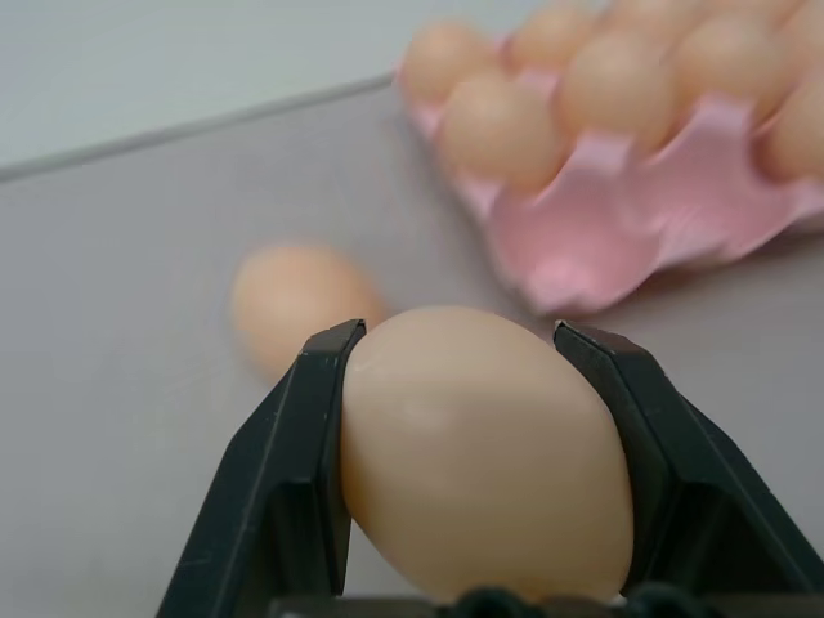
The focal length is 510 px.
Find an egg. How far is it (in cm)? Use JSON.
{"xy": [296, 292], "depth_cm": 13.1}
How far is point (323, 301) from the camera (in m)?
0.131
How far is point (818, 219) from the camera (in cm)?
15.7
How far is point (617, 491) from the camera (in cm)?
6.7
